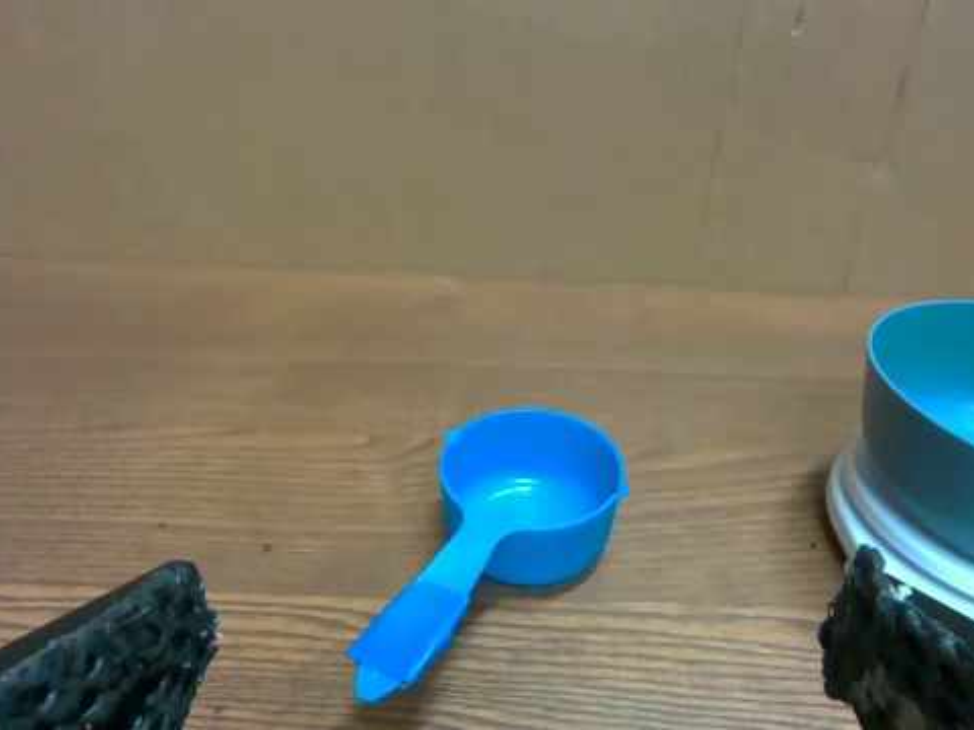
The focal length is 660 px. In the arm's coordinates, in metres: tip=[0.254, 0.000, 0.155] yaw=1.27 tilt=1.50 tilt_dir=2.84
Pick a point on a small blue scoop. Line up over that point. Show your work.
Small blue scoop: at (534, 473)
Where the gripper would land: below the image
Error right in the image ≈ 0.011 m
Error up in the image ≈ 0.211 m
Image right, in the arm's axes = (cos(yaw), sin(yaw)) = (cos(1.27), sin(1.27)) = (0.296, 0.955)
Image up, in the arm's axes = (-sin(yaw), cos(yaw)) = (-0.955, 0.296)
Move = error right × image right + error up × image up = 0.011 × (0.296, 0.955) + 0.211 × (-0.955, 0.296) = (-0.198, 0.073) m
Goal = tip + move = (0.254, 0.000) + (-0.198, 0.073) = (0.056, 0.073) m
Length of the move = √((-0.198)² + 0.073²) = 0.211 m
Lined up already (within 0.02 m)? 0.211 ≥ 0.02, so no
